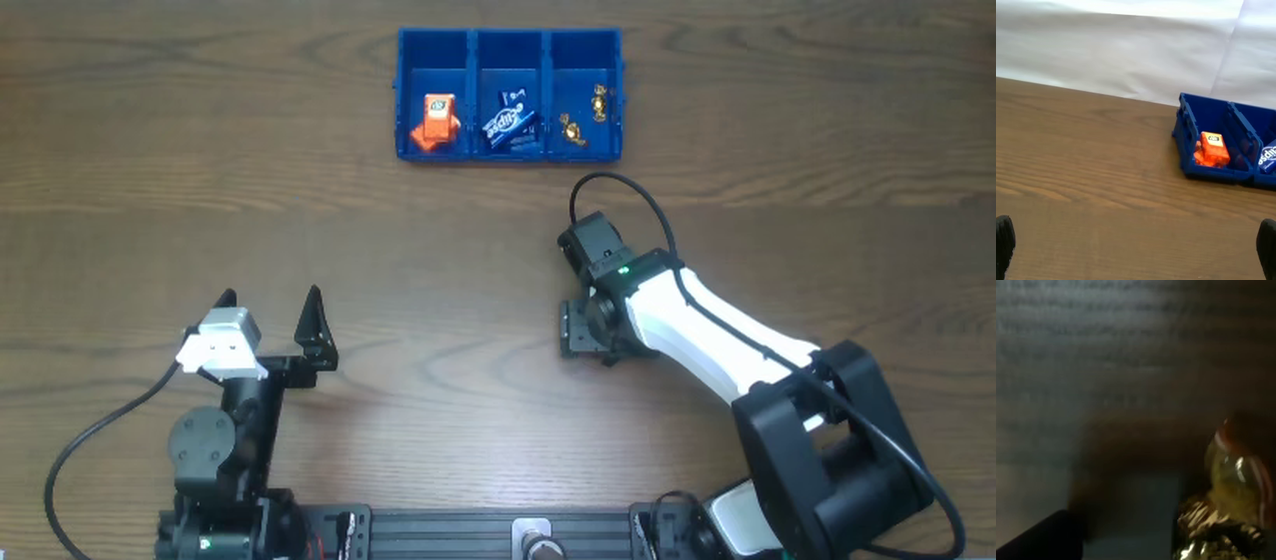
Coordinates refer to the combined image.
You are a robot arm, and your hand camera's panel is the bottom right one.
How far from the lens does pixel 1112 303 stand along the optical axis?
0.252 feet

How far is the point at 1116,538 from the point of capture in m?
0.081

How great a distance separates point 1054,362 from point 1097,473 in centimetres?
2.8

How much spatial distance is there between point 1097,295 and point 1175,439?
35 millimetres

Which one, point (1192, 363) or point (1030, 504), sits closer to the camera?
point (1192, 363)

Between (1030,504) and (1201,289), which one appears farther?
(1030,504)

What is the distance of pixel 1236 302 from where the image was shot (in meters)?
0.072

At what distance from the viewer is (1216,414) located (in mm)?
82

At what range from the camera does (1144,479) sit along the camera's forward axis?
92 millimetres

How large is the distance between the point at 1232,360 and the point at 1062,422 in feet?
0.132

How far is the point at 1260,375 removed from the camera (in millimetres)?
77

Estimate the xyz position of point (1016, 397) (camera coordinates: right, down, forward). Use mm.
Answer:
(-25, -5, 90)

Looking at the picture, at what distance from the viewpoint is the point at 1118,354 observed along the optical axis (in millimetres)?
81

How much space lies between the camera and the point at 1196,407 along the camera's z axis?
0.271 ft

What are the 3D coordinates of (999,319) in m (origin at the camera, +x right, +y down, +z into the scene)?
(-0.027, -0.021, 0.083)

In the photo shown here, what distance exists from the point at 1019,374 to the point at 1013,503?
0.110 ft
